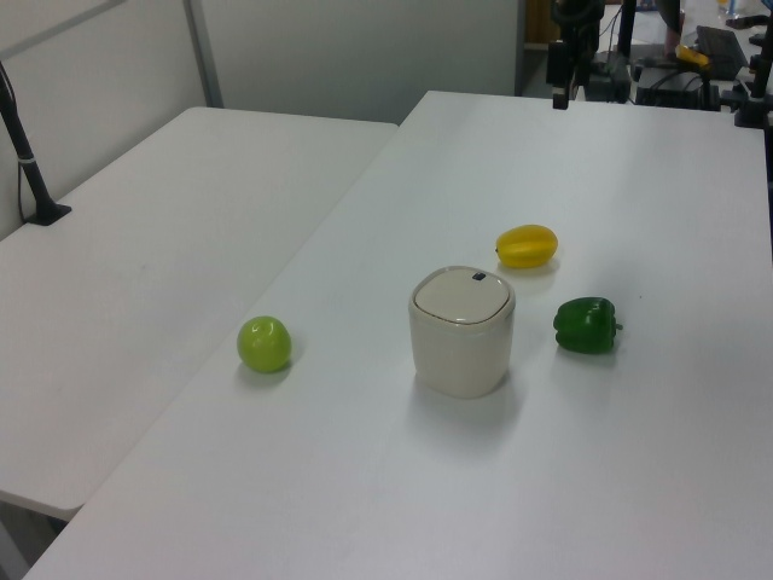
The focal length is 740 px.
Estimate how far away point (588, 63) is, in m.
1.100
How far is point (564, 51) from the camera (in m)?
0.993
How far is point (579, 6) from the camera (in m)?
0.984
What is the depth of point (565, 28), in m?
1.006
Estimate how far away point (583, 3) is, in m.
0.980
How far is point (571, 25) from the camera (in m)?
1.001
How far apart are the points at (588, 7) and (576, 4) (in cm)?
1.8
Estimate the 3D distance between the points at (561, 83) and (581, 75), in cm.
12.0
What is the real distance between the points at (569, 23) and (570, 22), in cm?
0.2
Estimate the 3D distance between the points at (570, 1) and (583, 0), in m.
0.017
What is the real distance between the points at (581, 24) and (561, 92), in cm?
9.4
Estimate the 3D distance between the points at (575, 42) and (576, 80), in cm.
11.3
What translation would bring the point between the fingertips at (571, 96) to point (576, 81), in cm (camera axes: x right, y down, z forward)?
1.4, -3.0, 2.8
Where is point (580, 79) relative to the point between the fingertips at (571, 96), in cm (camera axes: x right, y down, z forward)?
1.9, -3.2, 2.3
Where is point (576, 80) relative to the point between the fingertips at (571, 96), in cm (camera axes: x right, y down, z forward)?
1.4, -3.1, 2.7
